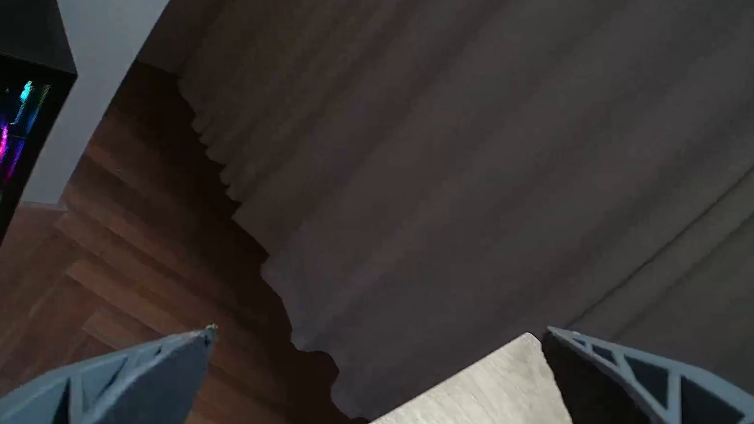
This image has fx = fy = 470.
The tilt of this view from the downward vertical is 67°.
